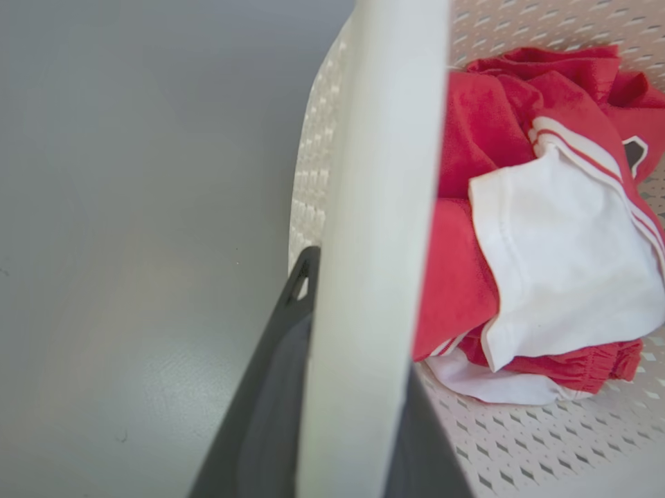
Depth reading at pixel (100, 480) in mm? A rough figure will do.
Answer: 214 millimetres
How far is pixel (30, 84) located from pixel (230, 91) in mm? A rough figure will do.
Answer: 114 millimetres
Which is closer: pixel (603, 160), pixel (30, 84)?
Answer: pixel (603, 160)
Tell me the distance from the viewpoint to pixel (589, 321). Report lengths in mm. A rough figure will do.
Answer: 157 millimetres
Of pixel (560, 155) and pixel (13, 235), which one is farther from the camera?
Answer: pixel (13, 235)
